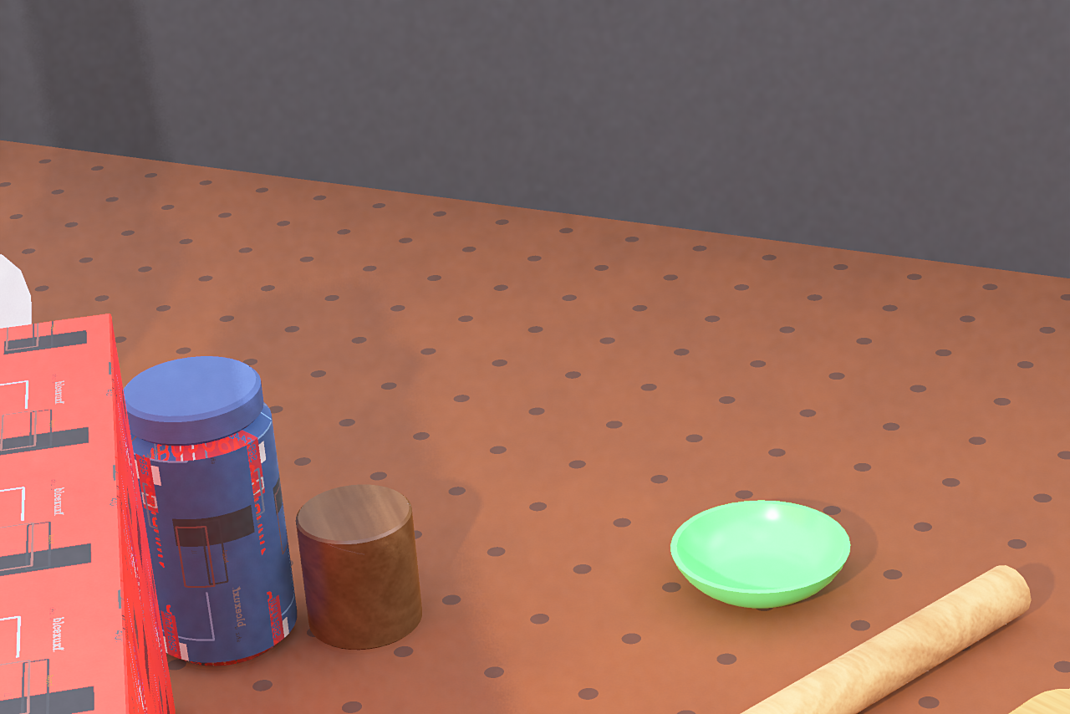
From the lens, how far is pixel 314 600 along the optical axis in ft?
3.473

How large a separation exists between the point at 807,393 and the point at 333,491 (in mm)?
316

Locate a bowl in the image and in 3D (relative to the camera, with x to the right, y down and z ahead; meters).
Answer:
(760, 553), at (0.111, 0.096, 1.108)

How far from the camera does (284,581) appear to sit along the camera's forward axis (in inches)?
41.60

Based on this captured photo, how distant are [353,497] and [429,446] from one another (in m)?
0.171

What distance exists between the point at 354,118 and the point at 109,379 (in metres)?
0.711

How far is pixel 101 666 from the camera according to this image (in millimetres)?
699

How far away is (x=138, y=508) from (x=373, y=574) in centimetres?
14.3

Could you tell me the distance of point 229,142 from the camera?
162.8 centimetres

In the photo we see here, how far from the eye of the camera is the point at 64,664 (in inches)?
27.63

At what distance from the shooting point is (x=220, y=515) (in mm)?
1016

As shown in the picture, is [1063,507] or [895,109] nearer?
[1063,507]

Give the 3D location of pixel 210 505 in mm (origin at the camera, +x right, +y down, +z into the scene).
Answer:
(-146, 67, 1012)

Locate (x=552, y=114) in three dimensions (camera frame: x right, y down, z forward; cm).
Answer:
(1.1, -16.1, 149.6)

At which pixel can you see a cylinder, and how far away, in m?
(359, 566), 1.039 m

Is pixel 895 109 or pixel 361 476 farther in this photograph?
pixel 895 109

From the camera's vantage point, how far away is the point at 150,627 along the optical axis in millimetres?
900

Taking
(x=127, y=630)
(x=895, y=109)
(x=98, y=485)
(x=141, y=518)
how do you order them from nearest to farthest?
(x=127, y=630) < (x=98, y=485) < (x=141, y=518) < (x=895, y=109)

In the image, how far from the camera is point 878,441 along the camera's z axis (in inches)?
47.68
